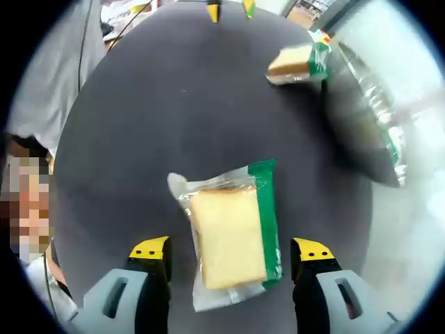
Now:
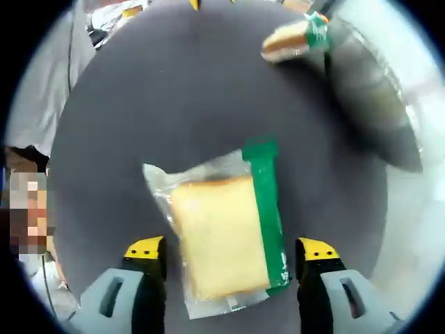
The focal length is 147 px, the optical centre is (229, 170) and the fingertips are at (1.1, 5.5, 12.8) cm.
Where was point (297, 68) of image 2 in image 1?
[297, 91]
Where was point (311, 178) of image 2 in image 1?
[302, 190]
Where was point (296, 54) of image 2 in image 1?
[298, 80]
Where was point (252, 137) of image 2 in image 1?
[254, 154]
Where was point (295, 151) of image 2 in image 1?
[289, 167]
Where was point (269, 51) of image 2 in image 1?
[274, 75]
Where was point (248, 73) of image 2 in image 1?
[254, 94]
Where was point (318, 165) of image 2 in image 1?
[309, 180]
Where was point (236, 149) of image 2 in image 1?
[244, 165]
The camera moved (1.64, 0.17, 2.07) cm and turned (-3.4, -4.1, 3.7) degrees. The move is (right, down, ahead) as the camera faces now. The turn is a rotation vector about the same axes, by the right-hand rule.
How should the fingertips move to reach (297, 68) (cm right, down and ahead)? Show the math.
Match in image 1: (297, 91)
Lens distortion: too large to triangulate
Depth by eye ≈ 17.4 cm
Right of the camera ≈ 10.9 cm
Down from the camera ≈ -16.3 cm
From the fingertips = (right, down, depth) - fingertips = (10.9, -16.3, 17.4) - (1.1, 5.5, 12.8) = (9.8, -21.8, 4.6) cm
Between the fingers? no
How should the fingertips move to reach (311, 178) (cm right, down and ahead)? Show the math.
Match in image 1: (302, 190)
Lens distortion: too large to triangulate
Depth by eye ≈ 14.7 cm
Right of the camera ≈ 9.2 cm
Down from the camera ≈ 0.9 cm
From the fingertips = (right, down, depth) - fingertips = (9.2, 0.9, 14.7) - (1.1, 5.5, 12.8) = (8.1, -4.6, 1.9) cm
Between the fingers? no
